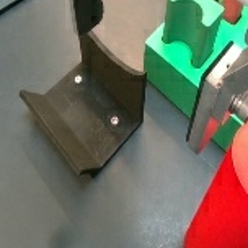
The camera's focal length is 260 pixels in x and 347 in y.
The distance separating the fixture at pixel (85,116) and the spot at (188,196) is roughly 15.1 cm.
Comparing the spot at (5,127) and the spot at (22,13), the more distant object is the spot at (22,13).
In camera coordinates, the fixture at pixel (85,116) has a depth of 34.0 cm.
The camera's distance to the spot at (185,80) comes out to 31.7 cm.
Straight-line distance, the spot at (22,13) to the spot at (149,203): 33.0 cm.
